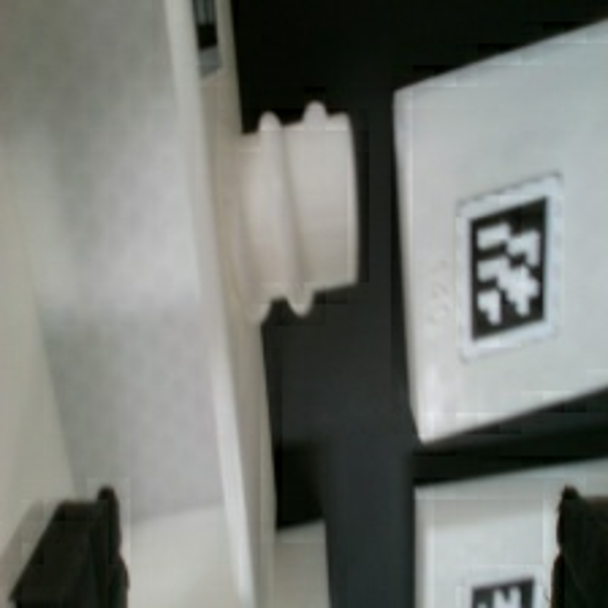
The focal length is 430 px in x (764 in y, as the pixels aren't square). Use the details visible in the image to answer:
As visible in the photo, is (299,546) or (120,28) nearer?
(120,28)

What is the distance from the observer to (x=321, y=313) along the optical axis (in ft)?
0.414

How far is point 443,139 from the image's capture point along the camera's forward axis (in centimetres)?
10.5

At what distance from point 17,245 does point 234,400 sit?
79mm

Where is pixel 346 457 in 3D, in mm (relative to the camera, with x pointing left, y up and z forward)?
(-12, -28, 137)

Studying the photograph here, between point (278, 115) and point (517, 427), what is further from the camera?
point (517, 427)

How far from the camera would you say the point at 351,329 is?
0.128m

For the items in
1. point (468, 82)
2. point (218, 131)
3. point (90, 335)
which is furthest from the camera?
point (90, 335)

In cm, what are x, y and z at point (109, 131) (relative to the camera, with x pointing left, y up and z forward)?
(5.2, 2.5, 11.3)

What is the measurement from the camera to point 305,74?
0.368 ft

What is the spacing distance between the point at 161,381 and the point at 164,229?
27mm

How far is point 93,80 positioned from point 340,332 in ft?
0.252

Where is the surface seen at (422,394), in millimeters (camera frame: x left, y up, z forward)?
(-31, -15, 118)

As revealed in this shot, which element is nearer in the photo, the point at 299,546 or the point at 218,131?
the point at 218,131

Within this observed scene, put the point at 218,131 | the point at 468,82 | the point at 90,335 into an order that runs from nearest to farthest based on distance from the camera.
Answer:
1. the point at 218,131
2. the point at 468,82
3. the point at 90,335

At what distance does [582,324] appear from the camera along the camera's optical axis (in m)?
0.115

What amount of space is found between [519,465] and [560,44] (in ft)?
0.241

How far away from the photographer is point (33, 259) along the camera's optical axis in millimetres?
120

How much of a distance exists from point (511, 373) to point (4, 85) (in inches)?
5.53

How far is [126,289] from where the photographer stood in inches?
4.82

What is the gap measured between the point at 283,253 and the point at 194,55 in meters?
0.025

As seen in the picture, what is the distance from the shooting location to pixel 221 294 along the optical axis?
7.6cm

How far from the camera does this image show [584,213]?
0.109 metres
